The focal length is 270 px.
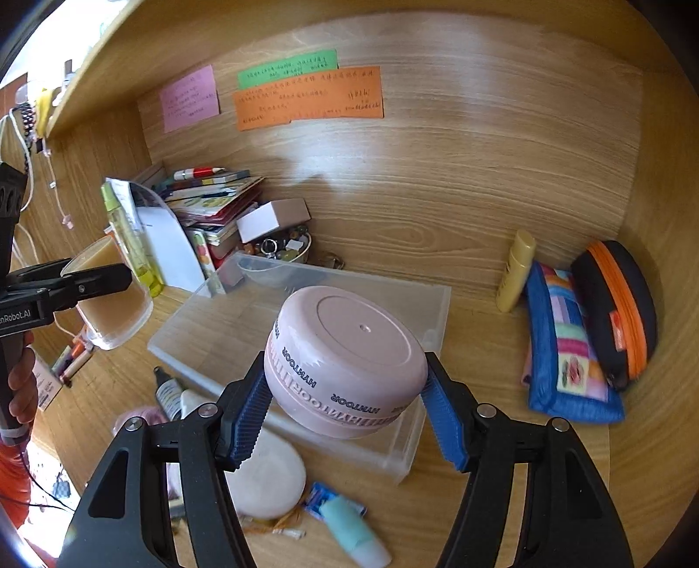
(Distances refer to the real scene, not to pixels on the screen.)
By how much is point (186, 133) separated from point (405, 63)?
359 millimetres

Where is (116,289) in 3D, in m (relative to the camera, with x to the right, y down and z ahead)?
(-0.149, -0.001, 0.129)

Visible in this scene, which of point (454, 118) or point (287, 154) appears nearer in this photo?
point (454, 118)

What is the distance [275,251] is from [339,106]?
0.197m

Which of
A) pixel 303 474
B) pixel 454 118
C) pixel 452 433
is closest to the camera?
pixel 452 433

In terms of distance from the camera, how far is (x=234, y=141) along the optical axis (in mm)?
332

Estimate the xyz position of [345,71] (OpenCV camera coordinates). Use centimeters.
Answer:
(0.0, -24.0, 22.5)

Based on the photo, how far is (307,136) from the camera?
29.8 cm

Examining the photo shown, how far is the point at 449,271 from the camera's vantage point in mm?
348

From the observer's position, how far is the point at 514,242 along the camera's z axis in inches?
10.03

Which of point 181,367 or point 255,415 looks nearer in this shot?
point 255,415

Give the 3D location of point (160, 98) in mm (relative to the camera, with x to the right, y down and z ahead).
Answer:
(-325, -335, 298)

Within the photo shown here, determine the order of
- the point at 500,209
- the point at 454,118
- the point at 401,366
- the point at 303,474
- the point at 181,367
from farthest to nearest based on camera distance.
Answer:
the point at 500,209, the point at 454,118, the point at 181,367, the point at 303,474, the point at 401,366

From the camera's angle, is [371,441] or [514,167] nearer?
[371,441]

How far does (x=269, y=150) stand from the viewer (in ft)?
1.069

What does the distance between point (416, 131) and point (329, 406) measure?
0.284m

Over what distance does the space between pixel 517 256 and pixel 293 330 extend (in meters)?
0.268

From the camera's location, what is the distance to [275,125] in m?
0.298

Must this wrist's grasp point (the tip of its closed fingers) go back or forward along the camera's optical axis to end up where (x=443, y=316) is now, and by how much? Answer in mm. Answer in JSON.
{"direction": "forward", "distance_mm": 80}

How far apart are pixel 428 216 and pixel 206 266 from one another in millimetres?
306

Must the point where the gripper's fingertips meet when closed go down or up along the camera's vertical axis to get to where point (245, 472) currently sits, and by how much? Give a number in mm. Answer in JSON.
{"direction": "down", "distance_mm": 96}

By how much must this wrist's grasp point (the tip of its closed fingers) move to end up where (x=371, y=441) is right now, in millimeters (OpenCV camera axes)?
(21, 95, 79)

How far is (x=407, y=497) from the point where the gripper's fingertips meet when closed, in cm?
14.3

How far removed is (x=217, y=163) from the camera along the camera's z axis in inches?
14.36

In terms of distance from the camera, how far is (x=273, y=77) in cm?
24.9

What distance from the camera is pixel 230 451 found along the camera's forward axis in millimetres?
59

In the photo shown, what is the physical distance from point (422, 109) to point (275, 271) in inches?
9.74
